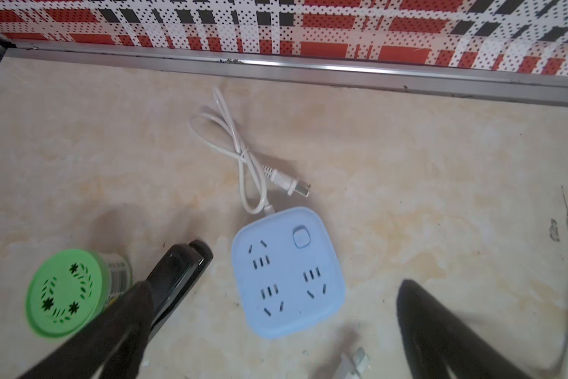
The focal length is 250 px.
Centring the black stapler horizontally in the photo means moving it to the right.
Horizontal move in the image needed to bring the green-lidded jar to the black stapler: right.
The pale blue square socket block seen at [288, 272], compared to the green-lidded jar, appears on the right side in the image.
